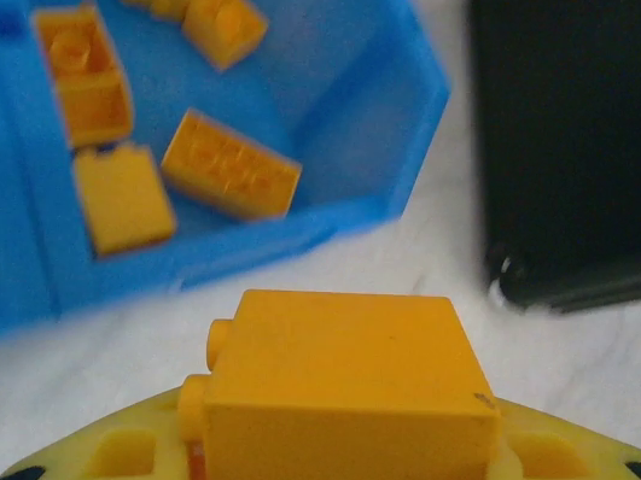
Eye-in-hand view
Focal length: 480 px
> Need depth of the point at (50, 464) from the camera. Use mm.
63 mm.
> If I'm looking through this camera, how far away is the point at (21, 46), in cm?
11.7 cm.
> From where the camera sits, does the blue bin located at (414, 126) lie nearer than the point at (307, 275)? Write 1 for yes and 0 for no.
1
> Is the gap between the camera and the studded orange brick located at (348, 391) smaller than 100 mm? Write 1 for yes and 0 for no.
1
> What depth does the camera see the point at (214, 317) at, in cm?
23.2 cm.
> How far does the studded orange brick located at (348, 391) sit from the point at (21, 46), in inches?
4.6 in.
